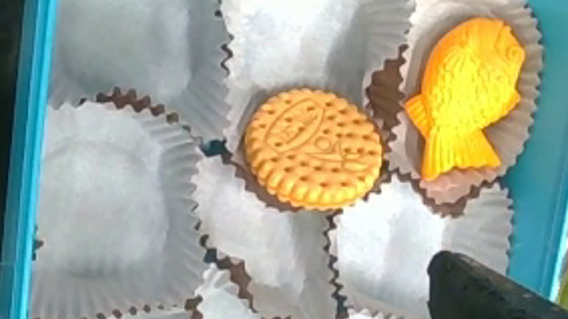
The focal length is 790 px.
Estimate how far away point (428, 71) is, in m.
0.292
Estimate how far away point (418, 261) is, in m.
0.311
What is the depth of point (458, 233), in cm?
30.1
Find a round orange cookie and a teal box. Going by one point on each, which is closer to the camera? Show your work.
Round orange cookie: pixel (312, 149), depth ≈ 26.5 cm
Teal box: pixel (23, 281), depth ≈ 21.3 cm
Depths: 21.3 < 26.5
Closer to the camera: teal box
